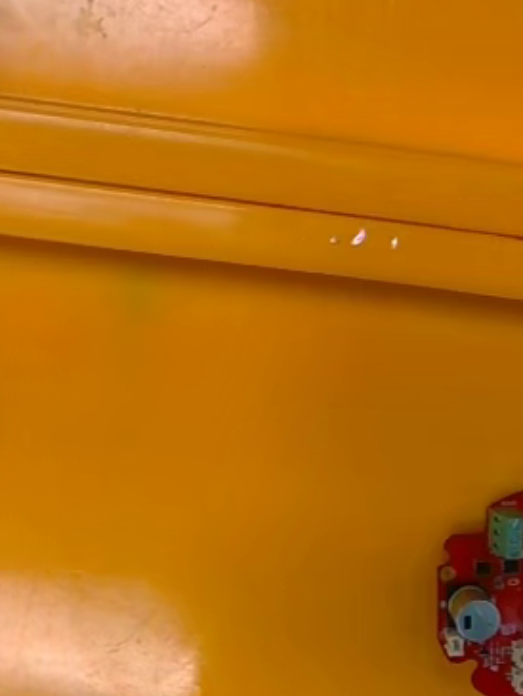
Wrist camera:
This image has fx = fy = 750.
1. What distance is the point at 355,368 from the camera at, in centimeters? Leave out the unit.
27
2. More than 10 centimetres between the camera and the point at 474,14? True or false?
true
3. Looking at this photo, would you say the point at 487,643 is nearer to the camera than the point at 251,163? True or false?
false
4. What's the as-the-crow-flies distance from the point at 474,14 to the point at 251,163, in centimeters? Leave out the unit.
10
